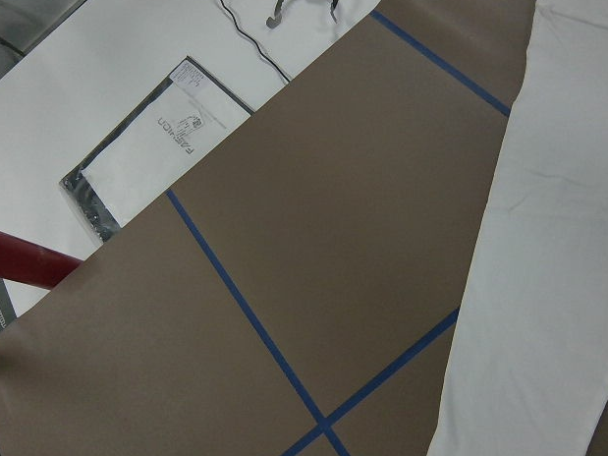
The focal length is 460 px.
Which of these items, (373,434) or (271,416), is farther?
(271,416)

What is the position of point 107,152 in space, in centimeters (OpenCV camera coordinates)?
(-38.5, -14.7, 89.7)

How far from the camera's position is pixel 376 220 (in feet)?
1.849

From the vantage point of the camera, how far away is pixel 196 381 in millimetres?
569

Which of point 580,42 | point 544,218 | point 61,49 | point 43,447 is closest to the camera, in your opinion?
point 544,218

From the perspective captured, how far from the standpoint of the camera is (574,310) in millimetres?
463

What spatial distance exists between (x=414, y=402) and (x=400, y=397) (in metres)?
0.015

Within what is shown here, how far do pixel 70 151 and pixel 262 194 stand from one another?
529 mm

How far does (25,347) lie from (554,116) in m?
0.782

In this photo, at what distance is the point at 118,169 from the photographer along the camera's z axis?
0.873 meters

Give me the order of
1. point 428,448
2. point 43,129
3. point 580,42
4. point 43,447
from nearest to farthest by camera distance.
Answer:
point 428,448 < point 580,42 < point 43,447 < point 43,129

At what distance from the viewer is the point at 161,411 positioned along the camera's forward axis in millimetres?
571

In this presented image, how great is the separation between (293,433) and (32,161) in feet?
2.646

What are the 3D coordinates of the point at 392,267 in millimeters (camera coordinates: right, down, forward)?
(104, 47, 538)

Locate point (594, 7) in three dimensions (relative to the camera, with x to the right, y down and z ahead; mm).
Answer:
(360, -273, 563)

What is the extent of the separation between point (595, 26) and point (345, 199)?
370 millimetres

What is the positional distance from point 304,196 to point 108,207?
0.436 metres

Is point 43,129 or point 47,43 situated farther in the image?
point 47,43

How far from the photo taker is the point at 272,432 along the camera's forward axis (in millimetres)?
519

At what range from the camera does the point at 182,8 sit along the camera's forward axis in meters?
0.967

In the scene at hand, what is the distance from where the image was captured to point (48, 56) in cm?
106.0

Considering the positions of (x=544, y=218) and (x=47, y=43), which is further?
(x=47, y=43)

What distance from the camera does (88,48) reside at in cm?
102.0
